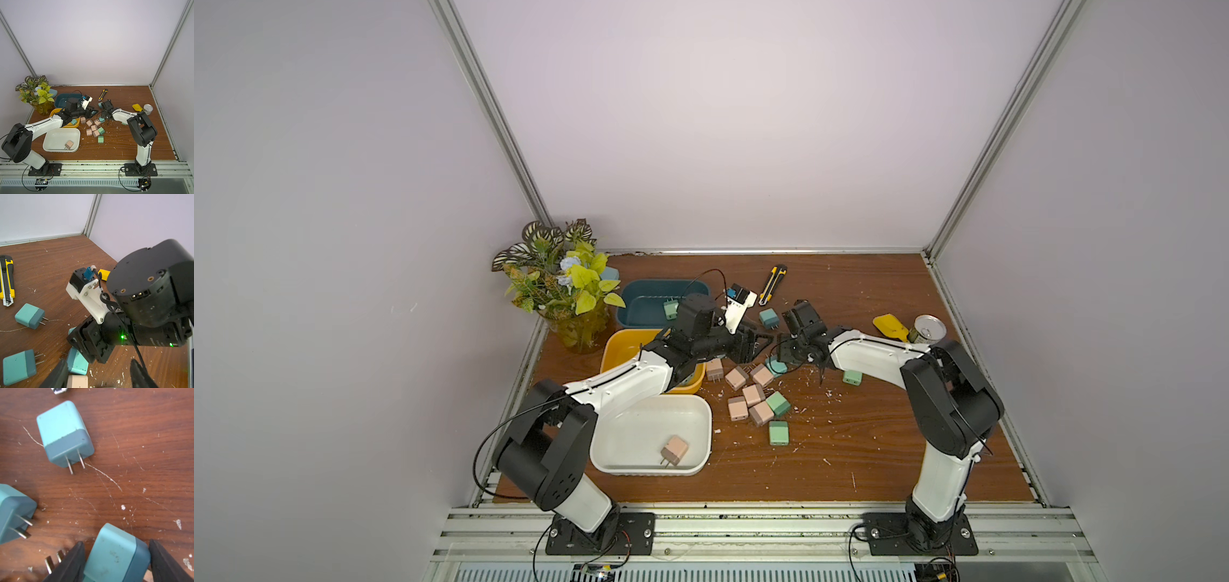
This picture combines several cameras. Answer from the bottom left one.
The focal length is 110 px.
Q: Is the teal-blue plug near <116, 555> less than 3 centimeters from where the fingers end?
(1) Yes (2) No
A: (1) Yes
